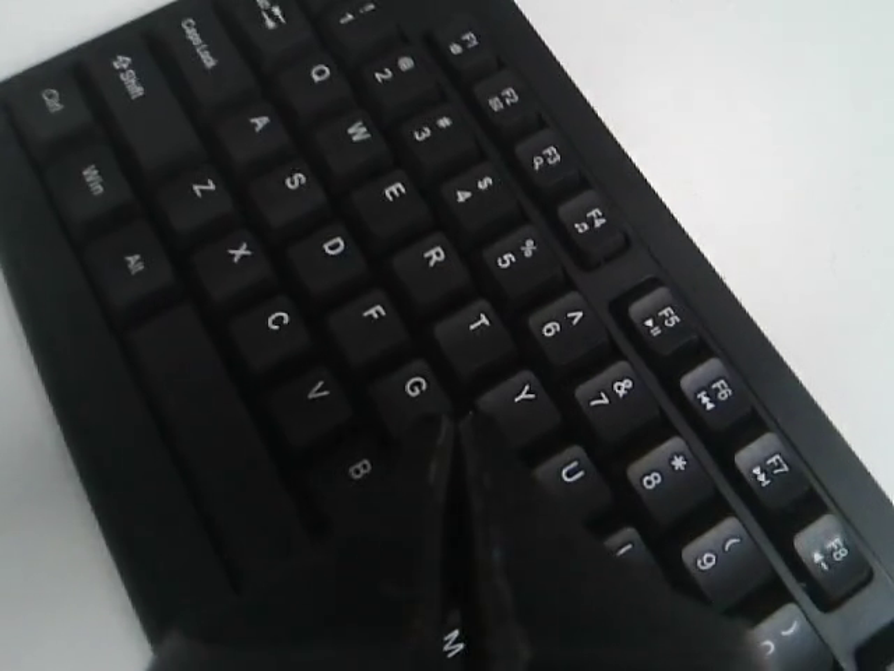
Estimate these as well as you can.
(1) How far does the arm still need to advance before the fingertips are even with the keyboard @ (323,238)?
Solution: 52 millimetres ahead.
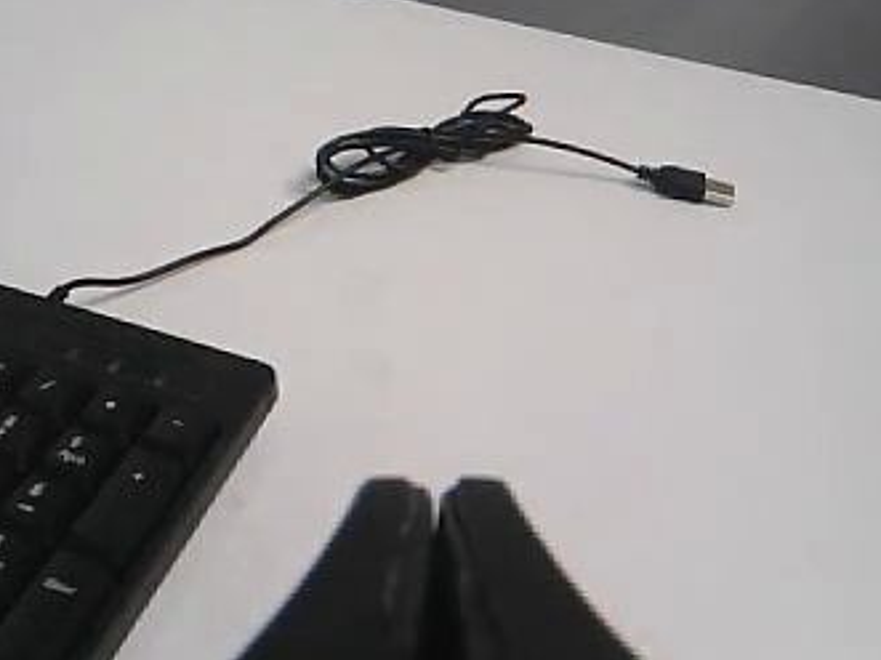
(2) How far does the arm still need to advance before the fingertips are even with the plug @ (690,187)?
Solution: 407 millimetres ahead.
